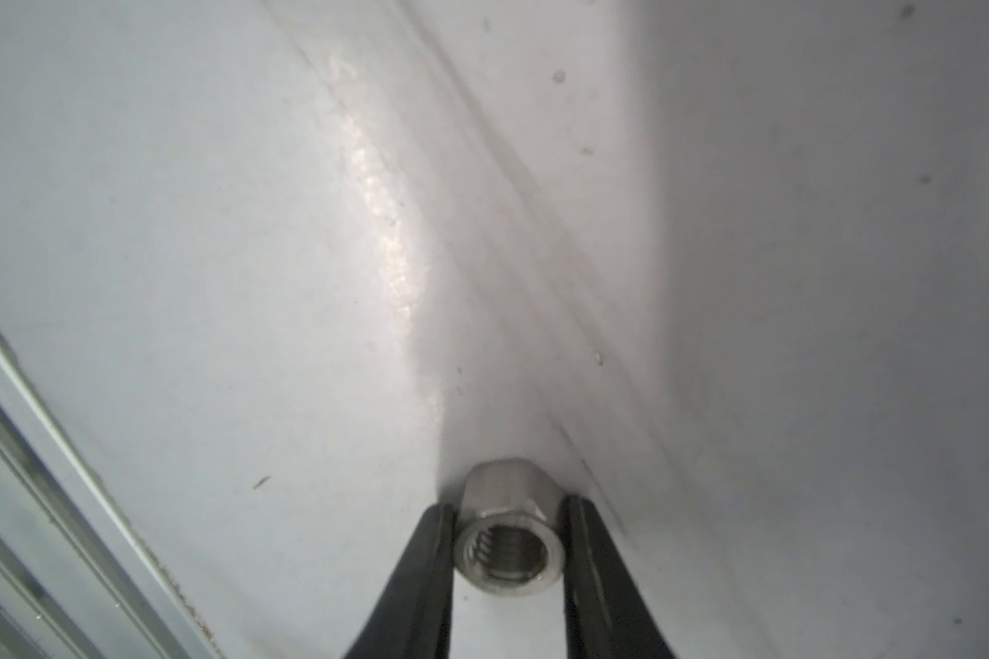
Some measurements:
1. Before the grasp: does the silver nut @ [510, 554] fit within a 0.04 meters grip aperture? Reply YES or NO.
YES
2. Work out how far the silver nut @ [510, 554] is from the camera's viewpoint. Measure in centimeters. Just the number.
9.0
